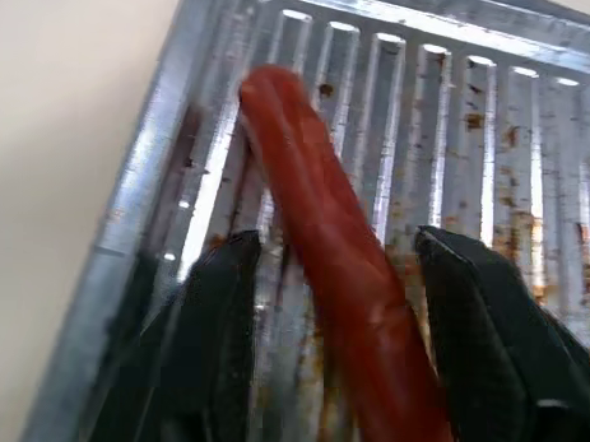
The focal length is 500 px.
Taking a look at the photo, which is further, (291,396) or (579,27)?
(579,27)

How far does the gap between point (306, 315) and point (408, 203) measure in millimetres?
36

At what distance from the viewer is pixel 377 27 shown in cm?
13.0

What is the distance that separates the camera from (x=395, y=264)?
11.2 cm

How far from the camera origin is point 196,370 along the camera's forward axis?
0.06 metres

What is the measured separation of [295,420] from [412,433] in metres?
0.02

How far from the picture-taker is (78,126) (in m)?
0.11

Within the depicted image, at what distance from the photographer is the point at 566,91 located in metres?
0.13

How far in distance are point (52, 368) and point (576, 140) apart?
0.13 metres

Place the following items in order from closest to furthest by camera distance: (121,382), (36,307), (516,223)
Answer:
(121,382) < (36,307) < (516,223)

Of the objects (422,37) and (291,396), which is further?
(422,37)

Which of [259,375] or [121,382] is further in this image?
[259,375]

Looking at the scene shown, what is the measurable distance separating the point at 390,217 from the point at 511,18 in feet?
0.22

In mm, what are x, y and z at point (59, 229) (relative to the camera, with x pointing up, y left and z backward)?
(-2, 47, -103)

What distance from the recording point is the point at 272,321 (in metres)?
0.10

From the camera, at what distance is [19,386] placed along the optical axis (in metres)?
0.09

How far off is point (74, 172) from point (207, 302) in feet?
0.17

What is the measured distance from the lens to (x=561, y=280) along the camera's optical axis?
11.6 cm

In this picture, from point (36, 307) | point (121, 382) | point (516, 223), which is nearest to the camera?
point (121, 382)

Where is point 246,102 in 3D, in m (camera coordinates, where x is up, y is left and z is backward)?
(0.025, 0.010, -0.104)

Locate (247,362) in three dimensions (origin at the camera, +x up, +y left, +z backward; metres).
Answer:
(-0.024, 0.008, -0.088)

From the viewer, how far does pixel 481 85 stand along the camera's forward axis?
0.13 meters

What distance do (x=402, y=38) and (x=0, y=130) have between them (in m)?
0.10
